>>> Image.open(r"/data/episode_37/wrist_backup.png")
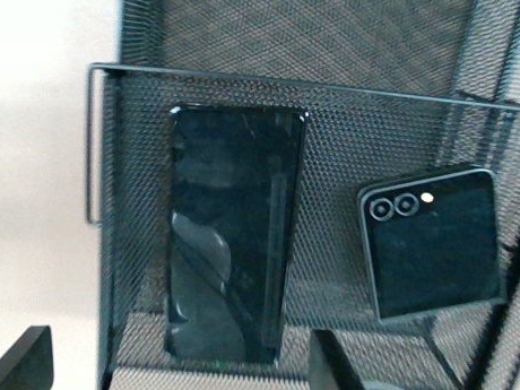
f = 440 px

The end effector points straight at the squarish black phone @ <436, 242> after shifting 13.4 centimeters to the right and 1.7 centimeters up.
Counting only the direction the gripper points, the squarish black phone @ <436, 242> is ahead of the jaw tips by 7.6 centimeters.
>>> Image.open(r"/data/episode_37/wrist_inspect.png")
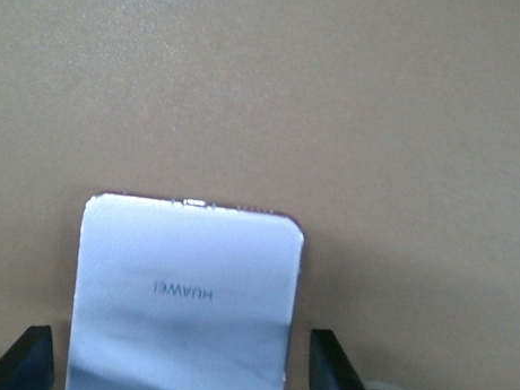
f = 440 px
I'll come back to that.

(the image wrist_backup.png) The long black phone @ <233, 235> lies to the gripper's right.
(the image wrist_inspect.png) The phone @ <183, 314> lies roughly 2.7 centimeters from the fingertips.
